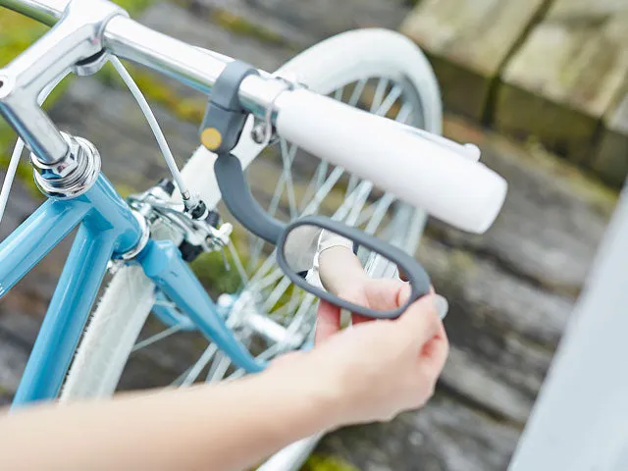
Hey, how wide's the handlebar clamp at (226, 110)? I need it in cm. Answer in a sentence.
Measured across, the handlebar clamp at (226, 110) comes to 2.1 cm.

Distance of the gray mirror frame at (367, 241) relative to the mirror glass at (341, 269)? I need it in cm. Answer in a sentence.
The direct distance between the mirror glass at (341, 269) and the gray mirror frame at (367, 241) works out to 6.4 cm.

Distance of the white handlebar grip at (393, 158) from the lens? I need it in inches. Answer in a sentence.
The camera is separated from the white handlebar grip at (393, 158) by 19.6 in.

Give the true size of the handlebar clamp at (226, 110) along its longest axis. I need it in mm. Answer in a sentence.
The longest visible dimension of the handlebar clamp at (226, 110) is 48 mm.

